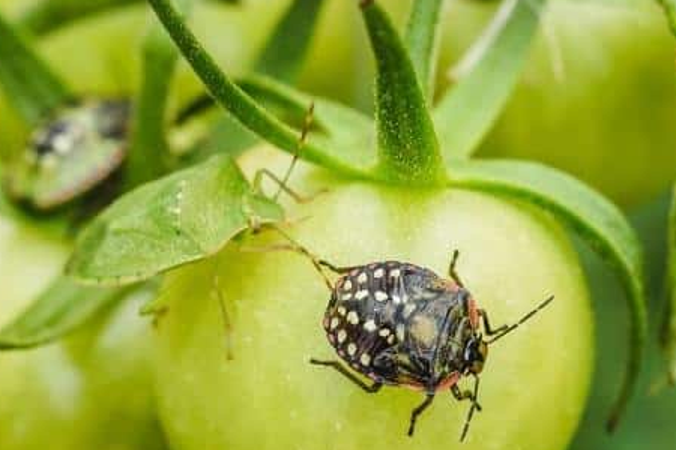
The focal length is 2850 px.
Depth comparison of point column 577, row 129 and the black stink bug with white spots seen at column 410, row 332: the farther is point column 577, row 129.
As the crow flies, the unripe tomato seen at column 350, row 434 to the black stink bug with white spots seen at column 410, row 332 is 9 mm.
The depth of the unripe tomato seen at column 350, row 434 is 175 mm.
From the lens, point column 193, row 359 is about 179 mm away.
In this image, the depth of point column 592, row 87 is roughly 199 mm.
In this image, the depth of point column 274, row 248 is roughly 174 mm.
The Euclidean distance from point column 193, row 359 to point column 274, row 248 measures 10 mm.
